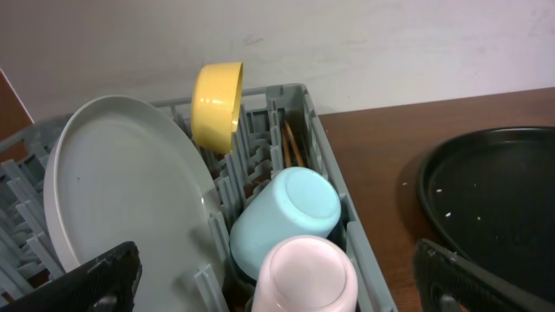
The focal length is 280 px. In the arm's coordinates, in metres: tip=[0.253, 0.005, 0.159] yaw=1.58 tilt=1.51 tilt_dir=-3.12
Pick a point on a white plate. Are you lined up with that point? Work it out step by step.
White plate: at (130, 190)
Going straight down, the gripper lands: below the image
Offset right in the image ≈ -0.123 m
Offset up in the image ≈ 0.113 m
Image right, in the arm's axes = (cos(yaw), sin(yaw)) = (cos(1.58), sin(1.58)) = (-0.009, 1.000)
Image up, in the arm's axes = (-sin(yaw), cos(yaw)) = (-1.000, -0.009)
Move = offset right × image right + offset up × image up = -0.123 × (-0.009, 1.000) + 0.113 × (-1.000, -0.009) = (-0.112, -0.124) m
Goal = tip + move = (0.253, 0.005) + (-0.112, -0.124) = (0.141, -0.119) m
Distance to move = √((-0.112)² + (-0.124)²) = 0.167 m
Lined up (within 0.02 m)? 0.167 ≥ 0.02, so no
